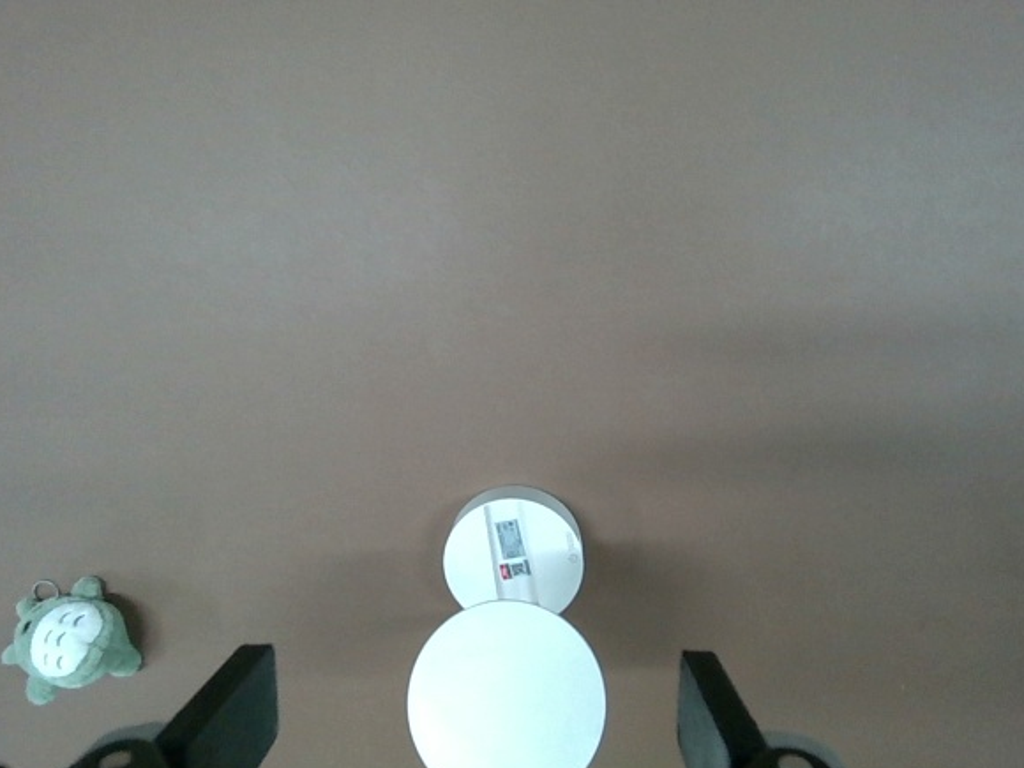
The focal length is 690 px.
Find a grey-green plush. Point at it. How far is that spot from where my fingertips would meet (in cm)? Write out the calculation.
Where the fingertips would meet: pixel (477, 690), depth ≈ 16.4 cm
Grey-green plush: pixel (71, 638), depth ≈ 57.6 cm
Forward = object depth − fingertip depth = 57.6 − 16.4 = 41.2 cm
Right of the fingertips ≈ -37.1 cm
Down from the fingertips ≈ 11.4 cm
Straight-line distance = √(forward² + right² + down²) = √(41.2² + (-37.1)² + 11.4²) = 56.6 cm
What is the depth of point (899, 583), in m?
0.600
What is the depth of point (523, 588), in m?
0.581
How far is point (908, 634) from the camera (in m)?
0.610
